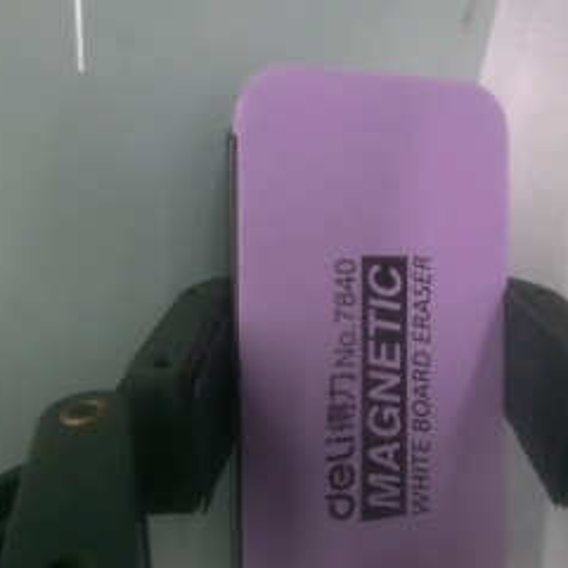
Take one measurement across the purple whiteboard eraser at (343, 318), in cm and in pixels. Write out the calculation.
Physical span ≈ 4.2 cm
Edge pixels: (237, 318), (500, 318)
Span in the image = 500 − 237 = 263 px
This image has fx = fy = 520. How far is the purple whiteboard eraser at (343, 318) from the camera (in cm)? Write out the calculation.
Distance = focal length × physical span / span in the image = 520 × 4.2 / 263 = 8.3 cm
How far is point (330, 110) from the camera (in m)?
0.082
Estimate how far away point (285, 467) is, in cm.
7.6
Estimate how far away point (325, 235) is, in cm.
7.9
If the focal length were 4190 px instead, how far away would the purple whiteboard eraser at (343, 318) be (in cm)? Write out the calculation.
Distance = focal length × physical span / span in the image = 4190 × 4.2 / 263 = 66.9 cm
